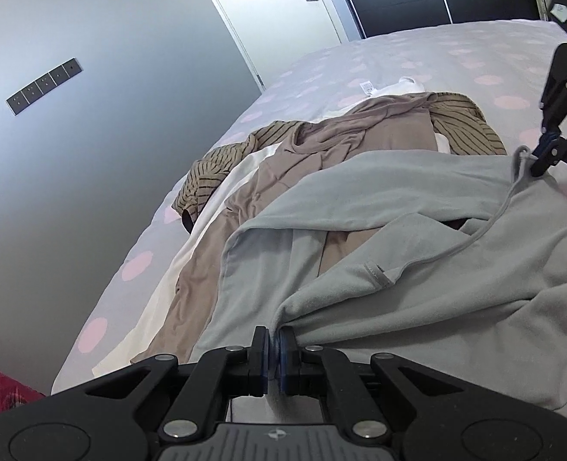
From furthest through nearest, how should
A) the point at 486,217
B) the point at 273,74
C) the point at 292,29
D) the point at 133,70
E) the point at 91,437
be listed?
1. the point at 273,74
2. the point at 292,29
3. the point at 133,70
4. the point at 486,217
5. the point at 91,437

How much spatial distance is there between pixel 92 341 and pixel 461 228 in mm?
516

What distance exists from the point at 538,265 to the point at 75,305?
1.437 metres

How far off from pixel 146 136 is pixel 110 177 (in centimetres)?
33.1

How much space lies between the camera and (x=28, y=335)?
2.944ft

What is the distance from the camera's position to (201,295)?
0.325m

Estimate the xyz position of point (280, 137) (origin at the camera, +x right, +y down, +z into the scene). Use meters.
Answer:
(-0.005, -0.159, 0.537)

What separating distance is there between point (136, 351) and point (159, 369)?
11.64 inches

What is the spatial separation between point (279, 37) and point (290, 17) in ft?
0.646

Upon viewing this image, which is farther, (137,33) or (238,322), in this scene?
(137,33)

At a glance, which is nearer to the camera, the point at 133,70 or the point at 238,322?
the point at 238,322

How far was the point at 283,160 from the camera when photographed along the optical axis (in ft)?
1.348

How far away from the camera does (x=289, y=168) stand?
0.399 m

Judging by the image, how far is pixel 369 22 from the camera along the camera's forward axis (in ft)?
6.533

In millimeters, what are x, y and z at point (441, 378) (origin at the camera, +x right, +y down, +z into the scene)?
(45, 41, 76)

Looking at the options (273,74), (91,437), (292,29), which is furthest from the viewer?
(273,74)

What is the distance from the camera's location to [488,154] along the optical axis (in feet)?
1.135

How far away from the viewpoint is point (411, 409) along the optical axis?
6.3 centimetres

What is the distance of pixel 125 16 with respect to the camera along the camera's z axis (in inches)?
54.34

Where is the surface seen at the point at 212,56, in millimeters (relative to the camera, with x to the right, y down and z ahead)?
(-500, -1274, 2058)

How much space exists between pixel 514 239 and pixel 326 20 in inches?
96.02

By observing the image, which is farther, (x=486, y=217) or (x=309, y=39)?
(x=309, y=39)

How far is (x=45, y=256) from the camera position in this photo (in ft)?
3.373
